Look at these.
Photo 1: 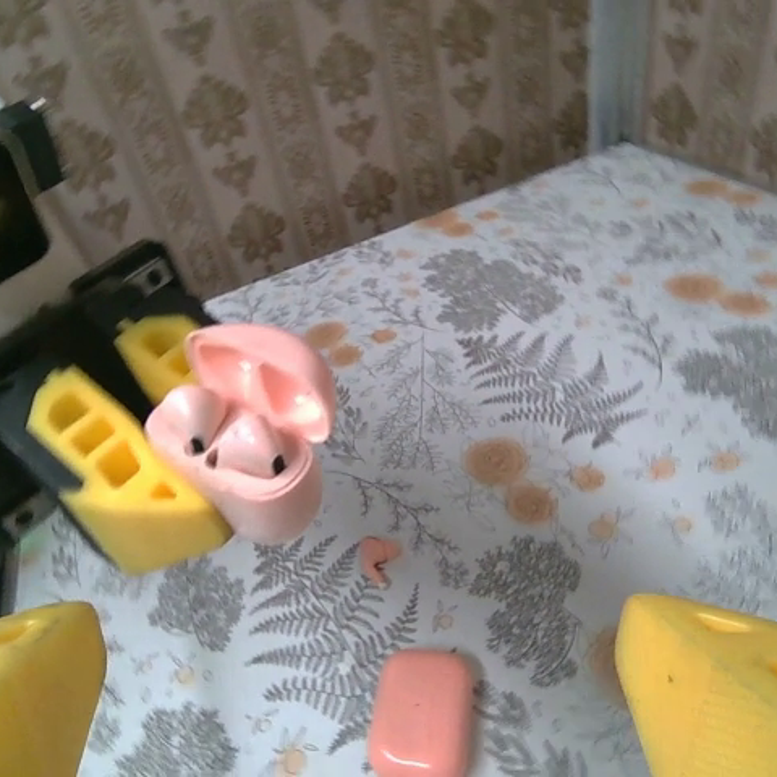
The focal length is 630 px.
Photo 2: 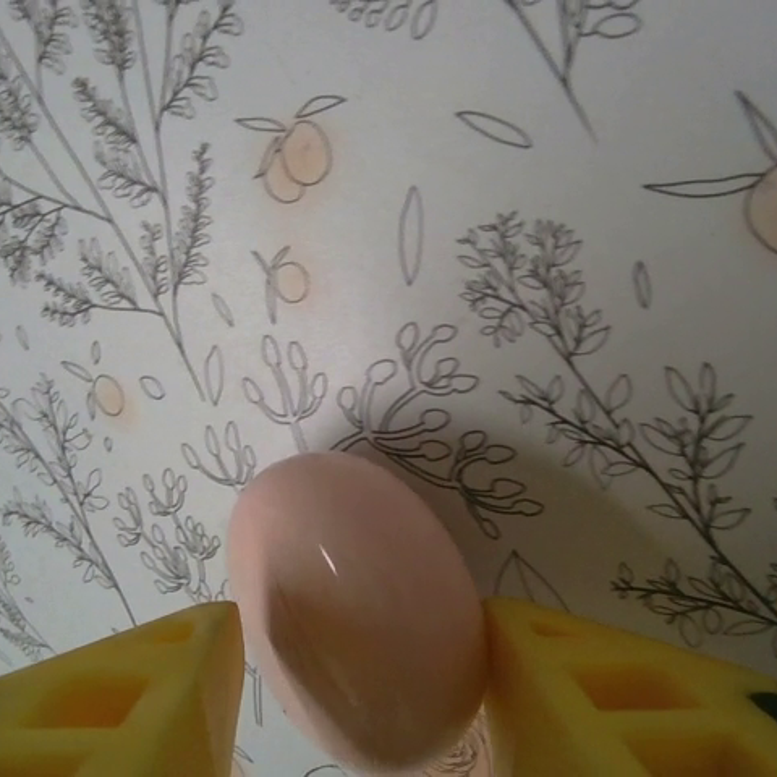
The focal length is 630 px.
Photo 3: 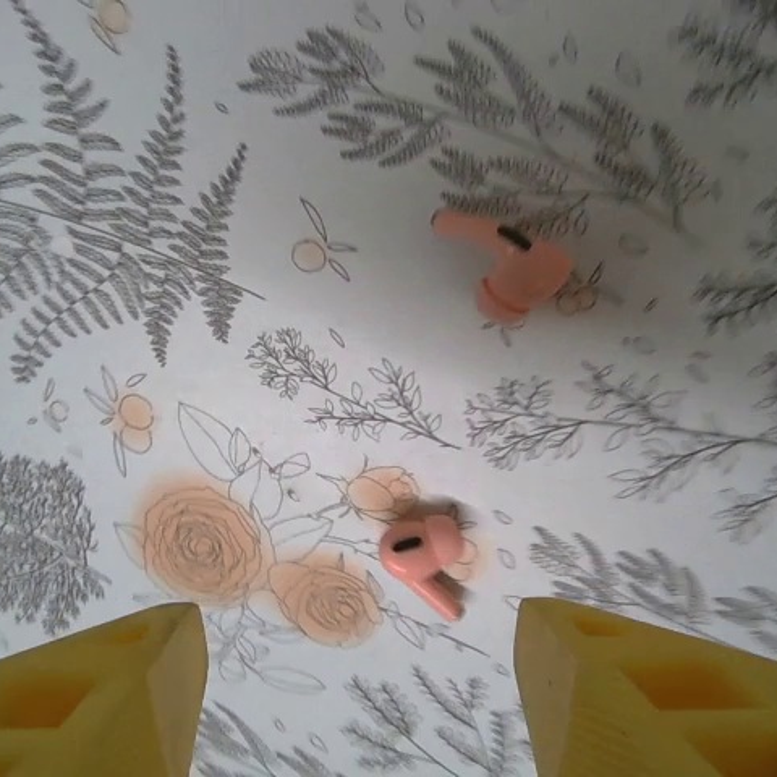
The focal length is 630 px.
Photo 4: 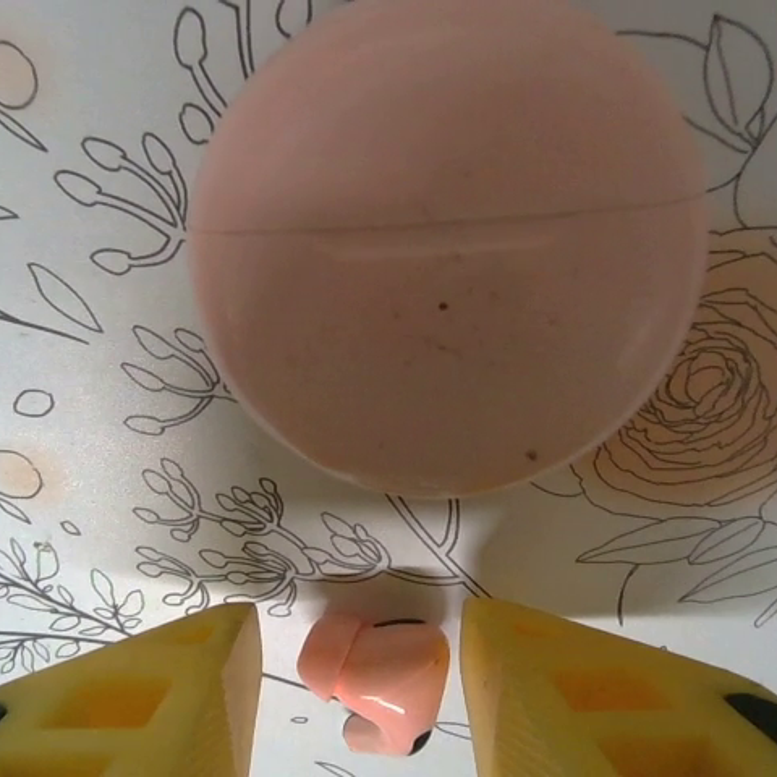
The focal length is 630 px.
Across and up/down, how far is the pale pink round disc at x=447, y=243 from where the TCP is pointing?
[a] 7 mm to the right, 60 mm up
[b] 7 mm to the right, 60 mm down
[a] 7 mm to the right, 60 mm up
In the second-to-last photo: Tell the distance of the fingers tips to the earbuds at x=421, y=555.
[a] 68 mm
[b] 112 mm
[a] 68 mm
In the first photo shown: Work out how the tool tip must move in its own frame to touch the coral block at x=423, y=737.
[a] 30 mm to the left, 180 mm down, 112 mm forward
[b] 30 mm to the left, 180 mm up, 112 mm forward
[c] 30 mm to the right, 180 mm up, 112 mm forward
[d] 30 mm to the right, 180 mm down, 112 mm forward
[d] 30 mm to the right, 180 mm down, 112 mm forward
